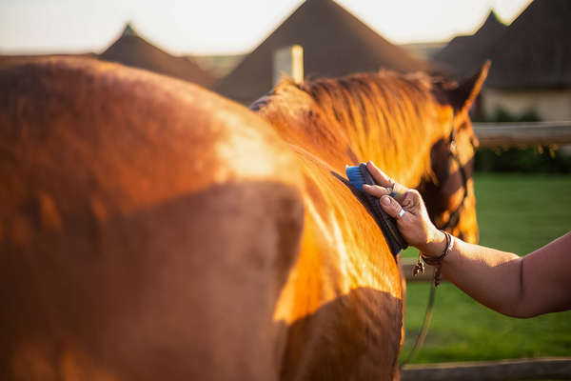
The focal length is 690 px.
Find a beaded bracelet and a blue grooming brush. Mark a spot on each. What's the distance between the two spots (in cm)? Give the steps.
Beaded bracelet: pixel (435, 260), depth ≈ 127.3 cm
Blue grooming brush: pixel (376, 209), depth ≈ 124.1 cm
Difference in the image plane ≈ 14.7 cm
Depth difference = 127.3 − 124.1 = 3.2 cm
Distance = √(difference in the image plane² + depth difference²) = √(14.7² + 3.2²) = 15.0 cm
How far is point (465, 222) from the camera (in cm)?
180.6
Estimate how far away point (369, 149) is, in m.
1.508
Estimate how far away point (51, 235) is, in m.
0.848
